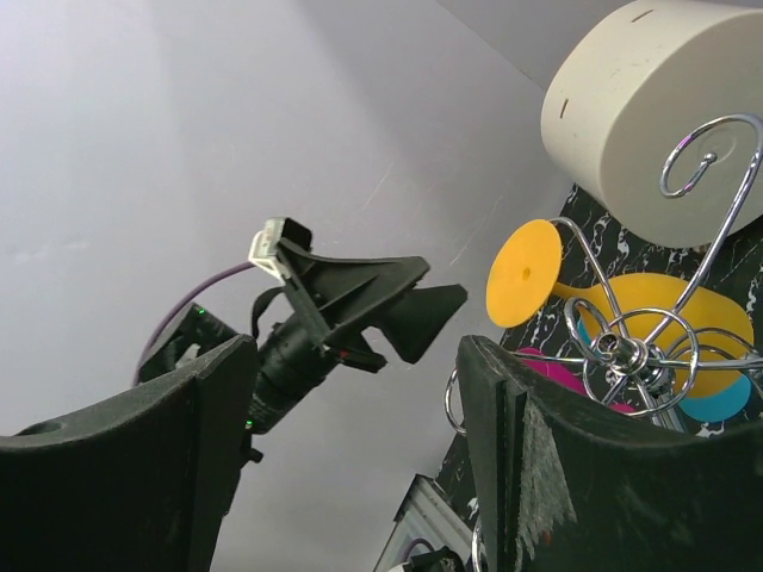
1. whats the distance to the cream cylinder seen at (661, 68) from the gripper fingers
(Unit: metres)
0.44m.
